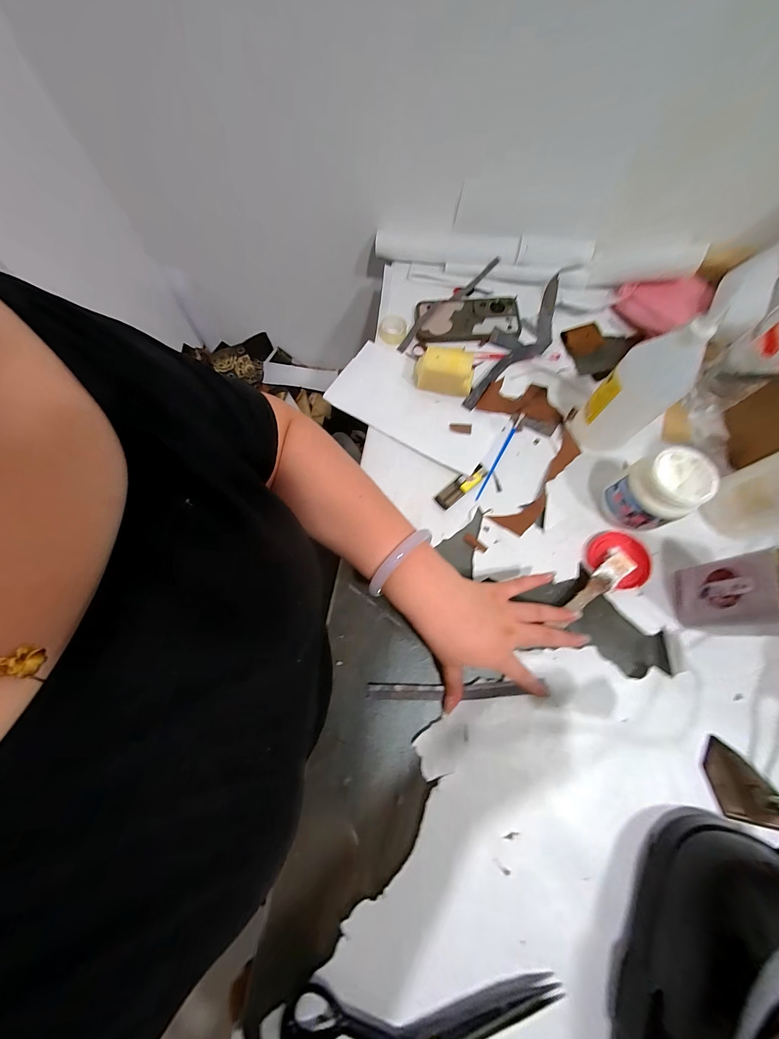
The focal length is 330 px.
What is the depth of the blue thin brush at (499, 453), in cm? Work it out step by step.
Edge pixels: (521, 414), (475, 502)
Real size across the line of sight ≈ 13.6 cm
Apparent size = sqrt((521 - 475)^2 + (502 - 414)^2) = 99 px
Distance from the camera = focal length * real size / apparent size = 330 * 13.6 / 99 = 45.3 cm
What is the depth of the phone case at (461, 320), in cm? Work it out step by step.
Edge pixels: (415, 321), (520, 319)
Real size across the line of sight ≈ 16.6 cm
Apparent size = sqrt((520 - 415)^2 + (321 - 319)^2) = 105 px
Distance from the camera = focal length * real size / apparent size = 330 * 16.6 / 105 = 52.2 cm
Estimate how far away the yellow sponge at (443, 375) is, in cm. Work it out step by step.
Edge pixels: (413, 372), (473, 372)
Real size across the line of sight ≈ 8.6 cm
Apparent size = 473 - 413 = 60 px
Distance from the camera = focal length * real size / apparent size = 330 * 8.6 / 60 = 47.3 cm
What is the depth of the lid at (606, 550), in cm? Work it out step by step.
Edge pixels: (583, 560), (651, 560)
Real size across the line of sight ≈ 8.5 cm
Apparent size = 651 - 583 = 68 px
Distance from the camera = focal length * real size / apparent size = 330 * 8.5 / 68 = 41.2 cm
